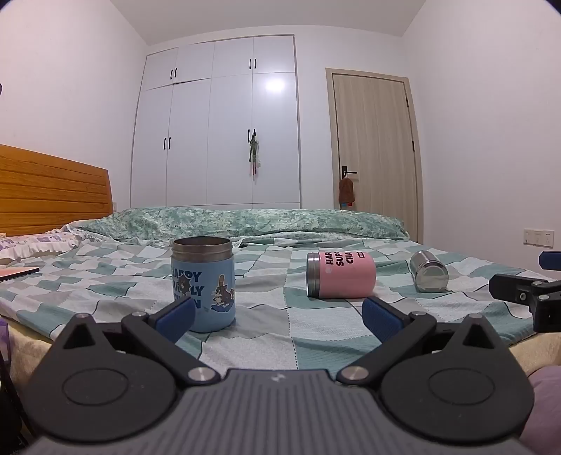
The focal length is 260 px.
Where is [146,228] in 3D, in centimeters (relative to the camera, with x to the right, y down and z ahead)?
(-69.7, -3.0, 124.4)

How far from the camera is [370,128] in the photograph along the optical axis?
2.332 m

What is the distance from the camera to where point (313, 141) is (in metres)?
2.355

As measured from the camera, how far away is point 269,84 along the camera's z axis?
91.43 inches

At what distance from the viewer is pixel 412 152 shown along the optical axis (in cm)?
233.6

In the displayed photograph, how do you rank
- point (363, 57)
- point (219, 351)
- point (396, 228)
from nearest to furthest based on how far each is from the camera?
point (219, 351) < point (396, 228) < point (363, 57)

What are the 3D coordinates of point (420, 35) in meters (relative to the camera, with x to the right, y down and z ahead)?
(1.463, -2.072, 1.840)

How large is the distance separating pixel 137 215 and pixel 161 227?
219mm

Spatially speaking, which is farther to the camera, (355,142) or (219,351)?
(355,142)

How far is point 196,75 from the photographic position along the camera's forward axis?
7.627ft

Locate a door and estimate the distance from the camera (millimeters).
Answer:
[373,140], 2339 millimeters

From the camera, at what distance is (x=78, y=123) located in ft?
4.858

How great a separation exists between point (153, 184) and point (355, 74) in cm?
238.5

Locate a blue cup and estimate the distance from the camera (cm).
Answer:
(203, 284), 29.5 cm

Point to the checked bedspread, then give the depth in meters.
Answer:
[309, 336], 0.285 meters

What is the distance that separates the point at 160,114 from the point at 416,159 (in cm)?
269.2

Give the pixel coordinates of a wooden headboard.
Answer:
(53, 191)

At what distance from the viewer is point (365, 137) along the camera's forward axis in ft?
7.674

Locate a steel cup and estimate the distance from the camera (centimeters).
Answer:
(430, 271), 40.5 centimeters

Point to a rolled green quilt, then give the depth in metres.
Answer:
[245,222], 1.234 metres

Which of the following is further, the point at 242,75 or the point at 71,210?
the point at 242,75

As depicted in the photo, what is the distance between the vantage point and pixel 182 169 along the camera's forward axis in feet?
7.857

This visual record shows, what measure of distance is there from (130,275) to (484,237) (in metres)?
2.097
